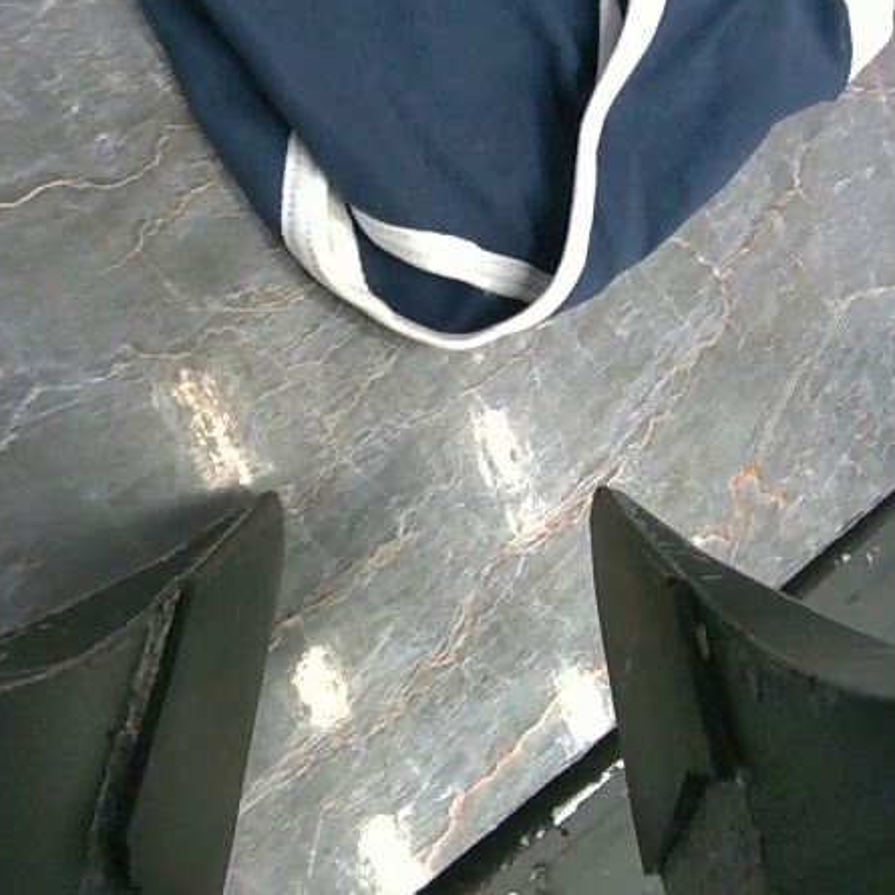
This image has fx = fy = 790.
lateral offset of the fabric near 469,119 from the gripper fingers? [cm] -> right: 0.7 cm
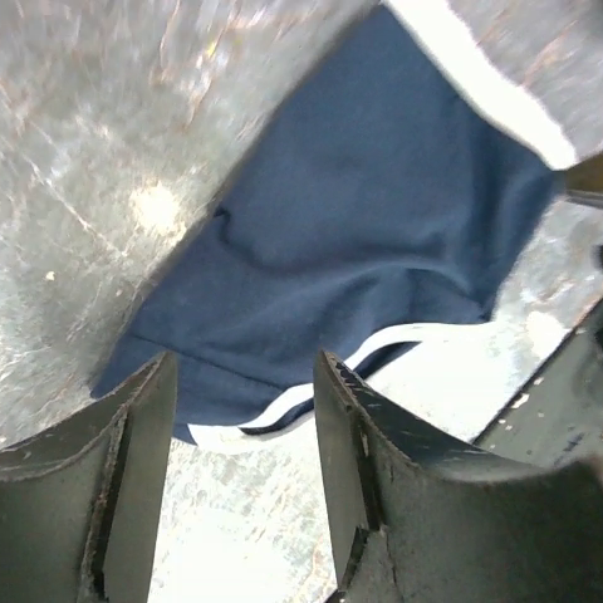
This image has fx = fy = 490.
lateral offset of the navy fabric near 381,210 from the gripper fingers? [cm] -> right: 6.2 cm
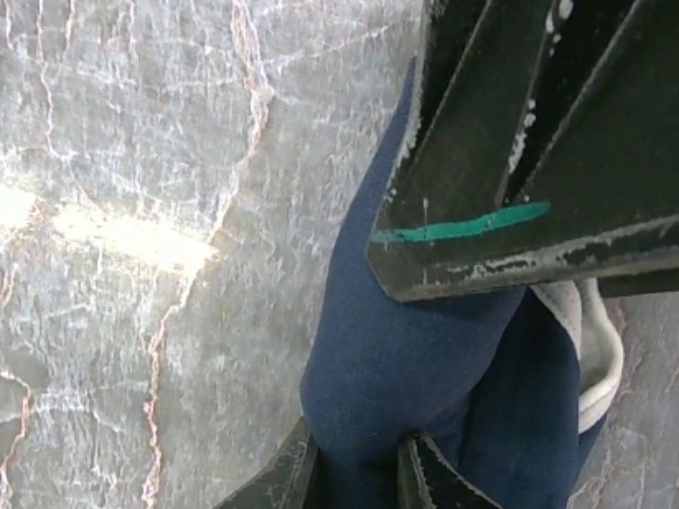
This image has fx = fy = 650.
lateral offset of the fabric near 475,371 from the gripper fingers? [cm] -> right: 2.3 cm
